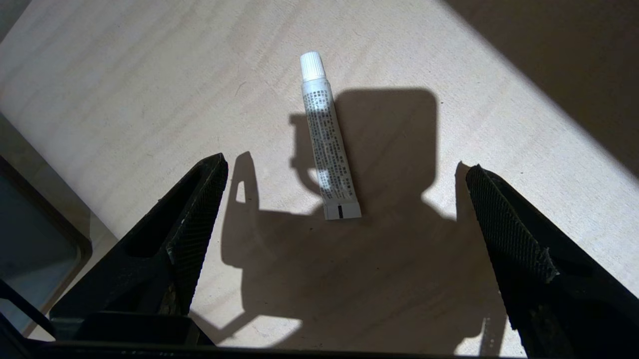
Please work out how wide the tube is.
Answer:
13 millimeters
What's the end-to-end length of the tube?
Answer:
77 millimeters
